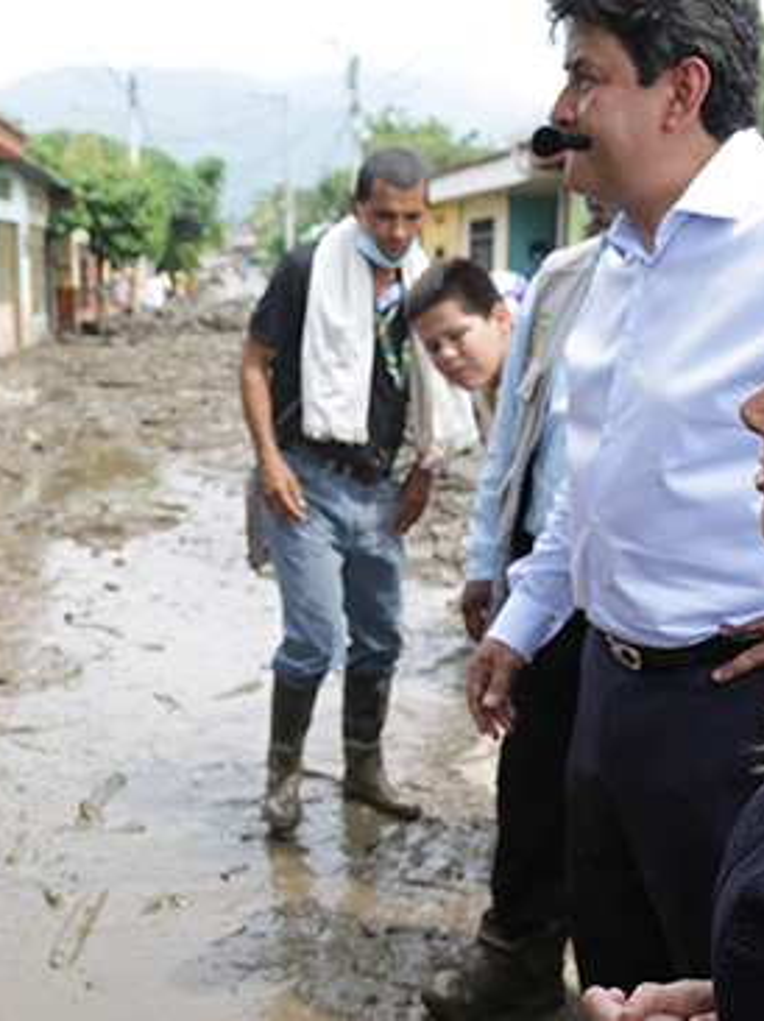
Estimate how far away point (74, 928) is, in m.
3.152
